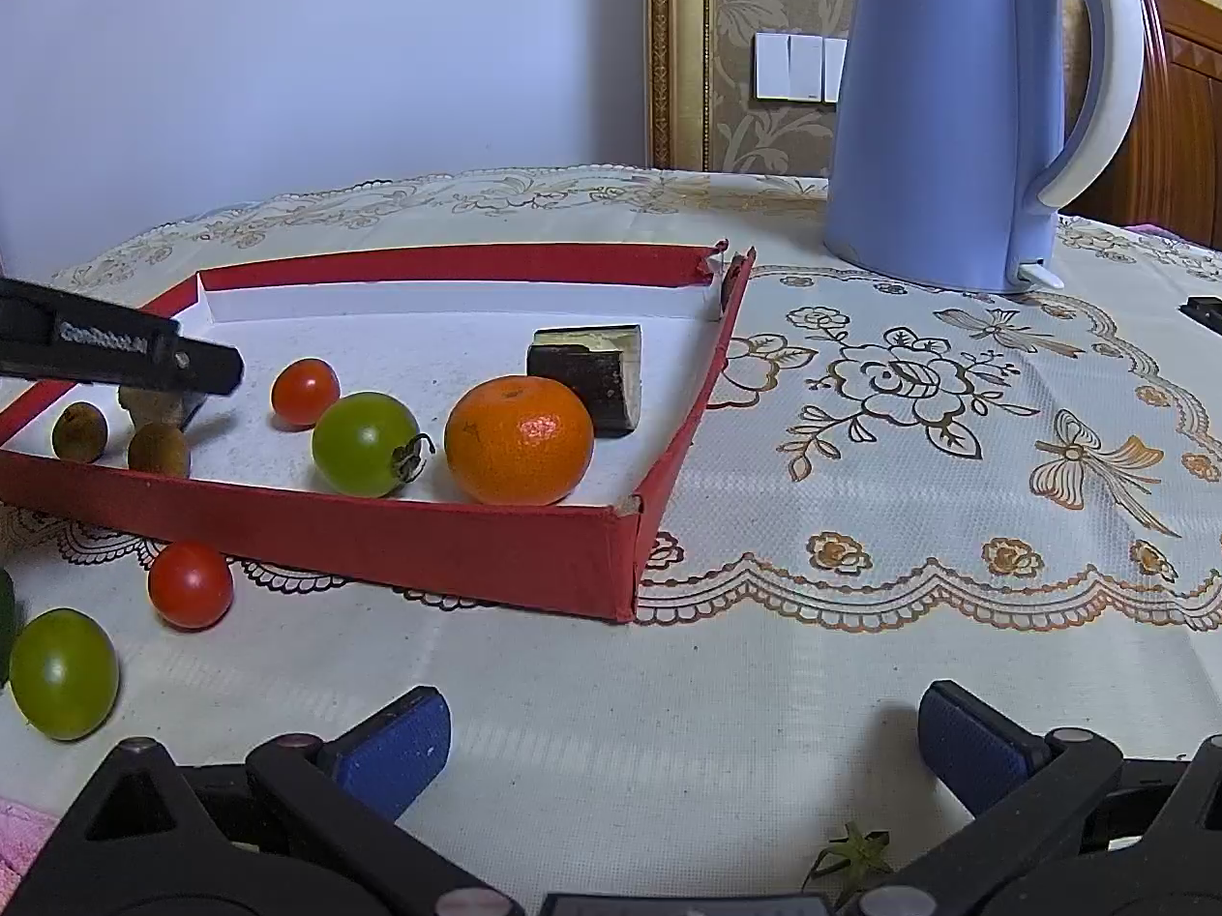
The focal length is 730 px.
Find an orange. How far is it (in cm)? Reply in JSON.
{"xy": [520, 437], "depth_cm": 19.2}
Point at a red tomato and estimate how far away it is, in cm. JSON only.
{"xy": [187, 585], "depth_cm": 16.0}
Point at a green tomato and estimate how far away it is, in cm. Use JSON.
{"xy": [369, 441], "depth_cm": 19.8}
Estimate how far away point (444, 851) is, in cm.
12.6
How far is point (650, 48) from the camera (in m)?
0.731
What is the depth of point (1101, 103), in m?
0.263
